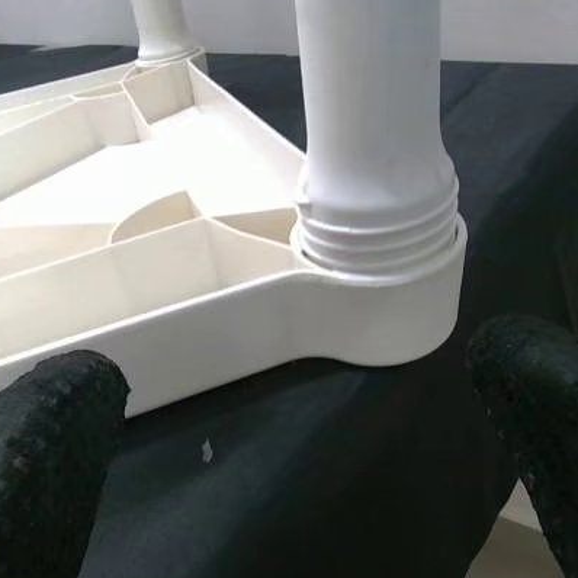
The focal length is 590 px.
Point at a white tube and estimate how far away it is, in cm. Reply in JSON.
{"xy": [376, 201], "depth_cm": 19.3}
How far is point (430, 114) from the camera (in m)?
0.187
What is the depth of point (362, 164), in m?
0.189
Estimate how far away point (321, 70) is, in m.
0.180
